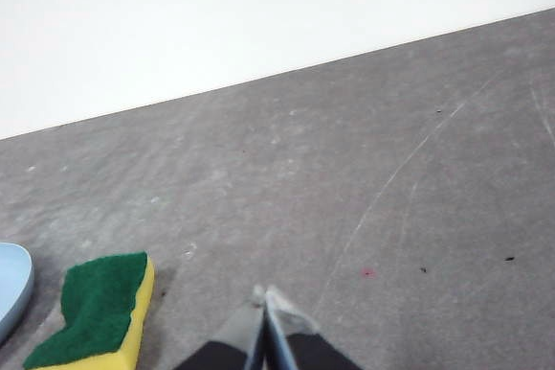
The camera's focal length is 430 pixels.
Question: How far across, left or right, is the sponge from the jaws?
Answer: Left by 11.1cm.

Question: How much approach distance remains between the fingertips and the sponge?
Answer: 14.9cm.

